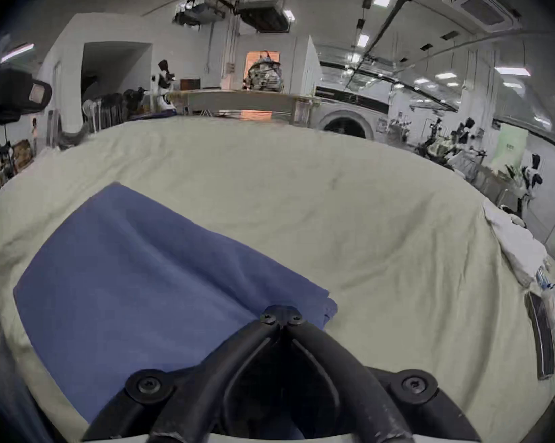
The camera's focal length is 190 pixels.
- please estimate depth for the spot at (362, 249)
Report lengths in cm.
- 18.8 centimeters
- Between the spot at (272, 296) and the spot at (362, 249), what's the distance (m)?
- 0.120 meters
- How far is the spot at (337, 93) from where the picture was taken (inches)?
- 45.7 inches
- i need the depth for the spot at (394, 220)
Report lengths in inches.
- 9.3 inches
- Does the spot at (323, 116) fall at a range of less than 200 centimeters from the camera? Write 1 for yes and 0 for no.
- 1
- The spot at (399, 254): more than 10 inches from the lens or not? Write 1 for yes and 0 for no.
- 0
